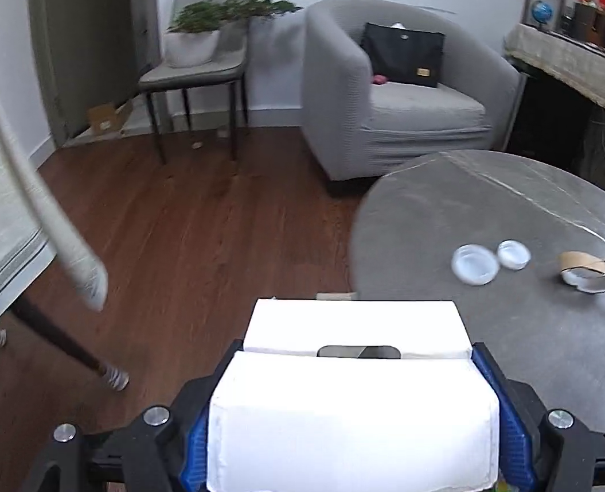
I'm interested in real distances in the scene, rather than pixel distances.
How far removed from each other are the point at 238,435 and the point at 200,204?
125.0 centimetres

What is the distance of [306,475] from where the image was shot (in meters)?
0.073

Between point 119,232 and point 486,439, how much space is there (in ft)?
4.297

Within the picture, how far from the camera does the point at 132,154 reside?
161.5cm

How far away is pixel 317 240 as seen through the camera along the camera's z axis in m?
1.100

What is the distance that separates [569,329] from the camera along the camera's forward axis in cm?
22.9

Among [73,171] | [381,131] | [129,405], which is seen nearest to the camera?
[129,405]

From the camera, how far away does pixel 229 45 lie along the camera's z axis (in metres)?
1.337

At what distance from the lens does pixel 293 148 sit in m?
1.551

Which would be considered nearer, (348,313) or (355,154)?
(348,313)

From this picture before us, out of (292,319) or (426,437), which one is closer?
(426,437)

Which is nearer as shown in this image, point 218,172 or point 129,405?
point 129,405

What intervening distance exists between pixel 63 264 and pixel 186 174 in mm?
1022

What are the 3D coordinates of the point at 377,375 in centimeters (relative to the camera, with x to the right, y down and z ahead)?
(2.0, 3.7, 9.3)

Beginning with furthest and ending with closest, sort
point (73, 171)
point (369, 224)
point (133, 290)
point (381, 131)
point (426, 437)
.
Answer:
point (73, 171) → point (381, 131) → point (133, 290) → point (369, 224) → point (426, 437)

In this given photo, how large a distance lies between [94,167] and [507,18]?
2187 millimetres

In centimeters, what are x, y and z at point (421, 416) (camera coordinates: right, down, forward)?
(2.8, 4.3, 7.7)

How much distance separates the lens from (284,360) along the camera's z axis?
102 millimetres

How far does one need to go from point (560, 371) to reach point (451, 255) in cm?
14.3

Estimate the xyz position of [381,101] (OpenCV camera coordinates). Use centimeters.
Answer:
(23.4, -45.3, 102.0)

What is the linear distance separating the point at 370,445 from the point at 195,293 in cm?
93.6

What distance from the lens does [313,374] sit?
0.095m

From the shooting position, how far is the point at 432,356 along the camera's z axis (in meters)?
0.103
